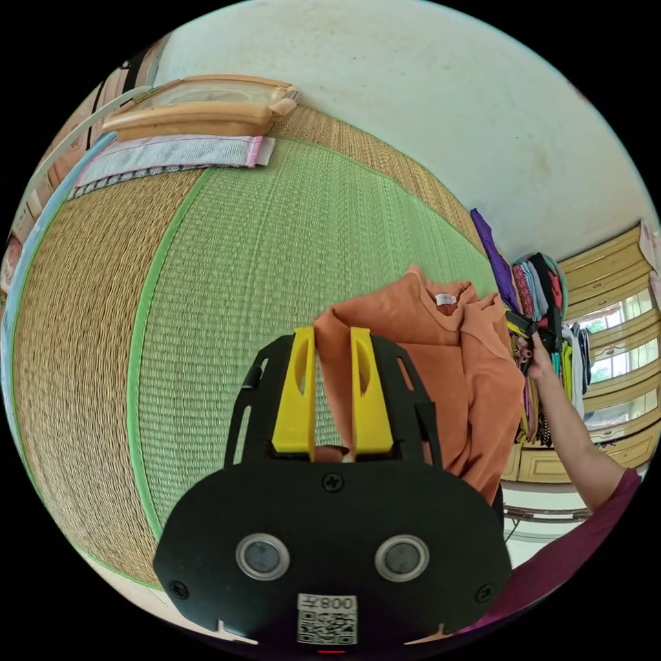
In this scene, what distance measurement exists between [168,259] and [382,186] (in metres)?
0.472

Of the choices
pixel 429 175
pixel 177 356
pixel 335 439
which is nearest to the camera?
pixel 177 356

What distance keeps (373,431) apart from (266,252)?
0.229 metres

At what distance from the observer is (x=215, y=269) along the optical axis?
18.7 cm

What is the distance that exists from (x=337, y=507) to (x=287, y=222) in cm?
29.8

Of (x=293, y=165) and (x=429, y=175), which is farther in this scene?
(x=429, y=175)

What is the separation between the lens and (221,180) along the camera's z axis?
0.206 metres

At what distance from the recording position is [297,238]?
0.245m

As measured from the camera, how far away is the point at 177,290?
162mm

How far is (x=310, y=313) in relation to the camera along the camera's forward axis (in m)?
0.230

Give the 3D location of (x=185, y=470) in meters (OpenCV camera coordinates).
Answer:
(-0.147, 0.134, 0.129)

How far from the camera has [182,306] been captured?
0.162 metres

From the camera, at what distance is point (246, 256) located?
0.206m

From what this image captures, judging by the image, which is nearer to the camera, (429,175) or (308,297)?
(308,297)

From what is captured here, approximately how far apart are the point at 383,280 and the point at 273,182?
24.6cm

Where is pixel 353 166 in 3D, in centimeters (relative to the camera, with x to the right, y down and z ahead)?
(4.9, -40.3, 35.5)

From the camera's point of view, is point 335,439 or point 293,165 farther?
point 293,165

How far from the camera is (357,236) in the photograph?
299 mm

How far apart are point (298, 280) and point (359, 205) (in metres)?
0.227

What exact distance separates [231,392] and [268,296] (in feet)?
0.367

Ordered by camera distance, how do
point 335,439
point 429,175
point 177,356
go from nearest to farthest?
point 177,356 → point 335,439 → point 429,175

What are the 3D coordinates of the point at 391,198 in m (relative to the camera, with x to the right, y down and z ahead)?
(0.141, -0.330, 0.385)

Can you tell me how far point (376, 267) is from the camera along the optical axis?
0.998 ft
